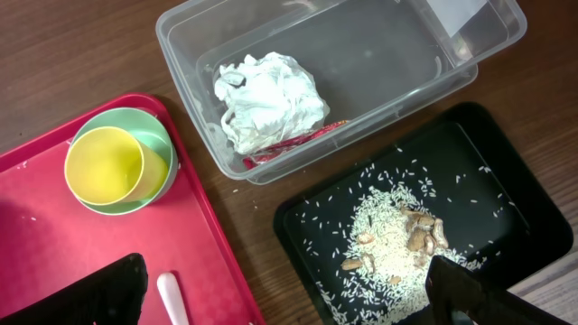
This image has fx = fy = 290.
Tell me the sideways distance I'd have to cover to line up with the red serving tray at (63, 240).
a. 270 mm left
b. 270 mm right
a.

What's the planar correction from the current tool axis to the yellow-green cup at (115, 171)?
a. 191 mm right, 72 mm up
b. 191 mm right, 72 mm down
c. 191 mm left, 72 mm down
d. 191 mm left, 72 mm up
c.

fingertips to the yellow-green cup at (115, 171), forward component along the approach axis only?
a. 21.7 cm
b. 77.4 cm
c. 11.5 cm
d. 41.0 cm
a.

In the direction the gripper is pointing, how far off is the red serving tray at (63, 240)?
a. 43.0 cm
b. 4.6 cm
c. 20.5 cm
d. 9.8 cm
c.

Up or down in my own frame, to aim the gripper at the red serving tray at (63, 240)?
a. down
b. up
a.

